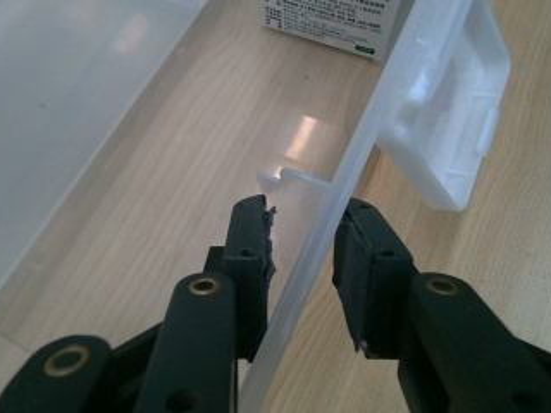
1. The spot at pixel <433, 124> further away than the spot at pixel <328, 126>? Answer in JSON.
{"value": false}
2. For my depth test, please say which of the spot at pixel <395, 86> and the spot at pixel <517, 298> is the farther object. Answer in JSON.
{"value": "spot at pixel <517, 298>"}
3. What distance separates the spot at pixel <221, 35> from the camera? (Unit: inches) A rough figure will do. Answer in JSON.
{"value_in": 9}
4. does the spot at pixel <9, 54> exceed 18 inches in distance from the camera
Answer in JSON.
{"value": false}
5. What is the depth value of the spot at pixel <524, 117>? (Unit: inches) A rough figure will do. Answer in JSON.
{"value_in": 8}
